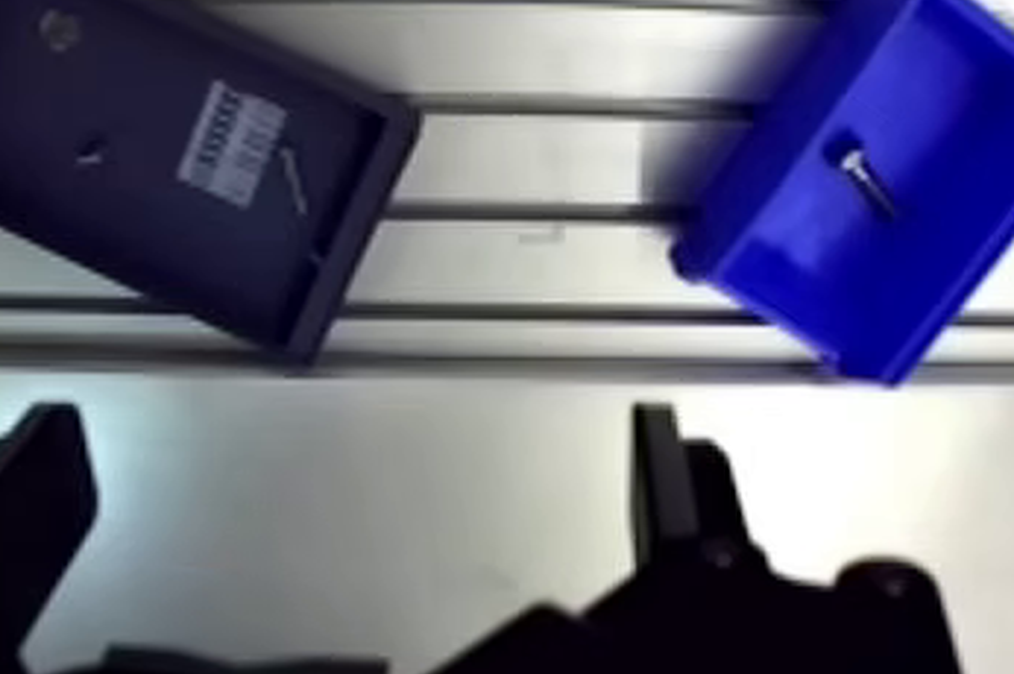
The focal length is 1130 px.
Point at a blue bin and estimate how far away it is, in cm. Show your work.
Pixel: (918, 136)
Opposite edges: (774, 97), (995, 261)
Span in the image = sqrt((995 - 774)^2 + (261 - 97)^2) = 275 px
Physical span: about 11.8 cm
Depth = focal length * physical span / span in the image = 1130 * 11.8 / 275 = 48.5 cm
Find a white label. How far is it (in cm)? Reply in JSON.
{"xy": [241, 121], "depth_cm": 48.2}
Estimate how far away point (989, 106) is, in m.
0.488
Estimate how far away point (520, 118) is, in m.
0.492
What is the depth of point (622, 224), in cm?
51.5
